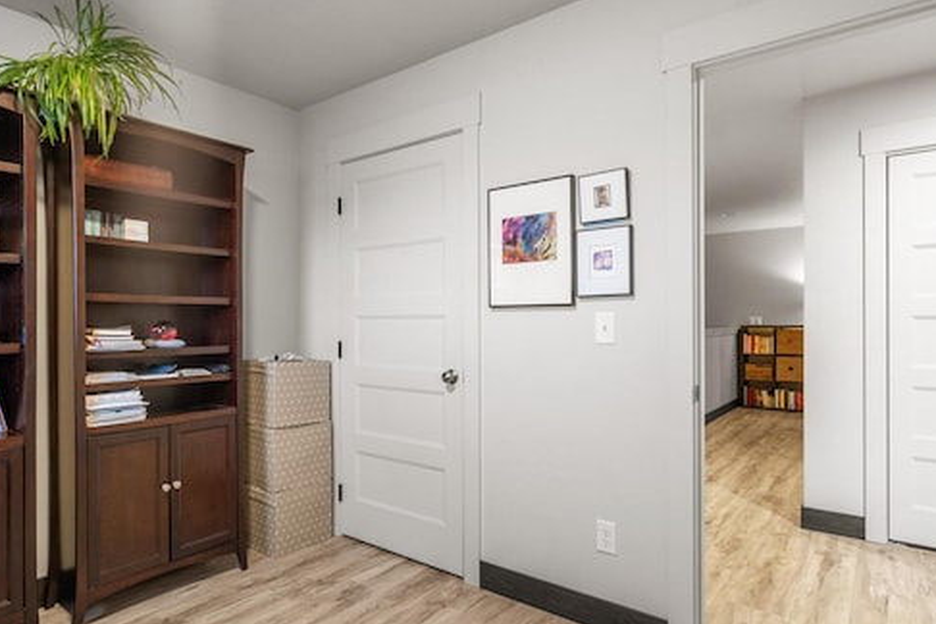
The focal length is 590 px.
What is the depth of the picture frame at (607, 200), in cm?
230.2
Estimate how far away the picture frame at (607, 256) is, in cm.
231.1
